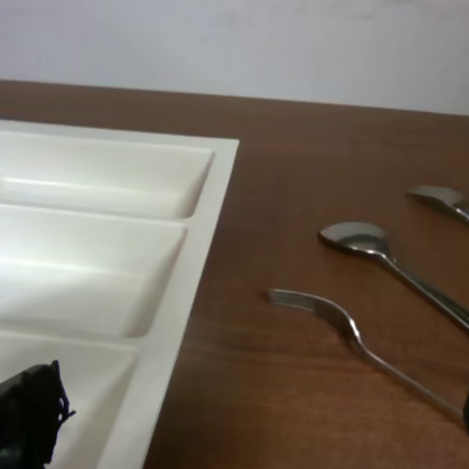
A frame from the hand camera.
The spoon located at (358, 239) is positioned to the gripper's right.
The TCP must translate sideways to align with the tray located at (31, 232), by 7 in to the left.
To be in line with the small fork located at (330, 312), the fingertips should slide 2 in to the right.
